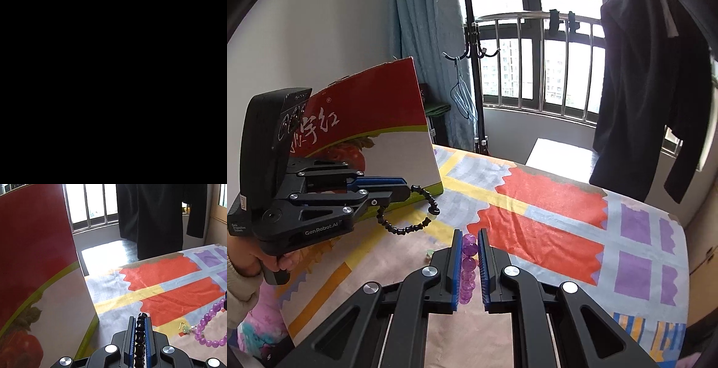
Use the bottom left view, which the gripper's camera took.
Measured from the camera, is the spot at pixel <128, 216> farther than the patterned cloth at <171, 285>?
Yes.
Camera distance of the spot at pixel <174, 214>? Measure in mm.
Approximately 545 millimetres.
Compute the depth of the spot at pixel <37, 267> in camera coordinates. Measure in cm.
Approximately 10.4 centimetres.
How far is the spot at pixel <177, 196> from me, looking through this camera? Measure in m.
Approximately 0.495 metres.
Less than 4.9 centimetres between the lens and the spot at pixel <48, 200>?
No.
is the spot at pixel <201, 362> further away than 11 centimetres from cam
No.
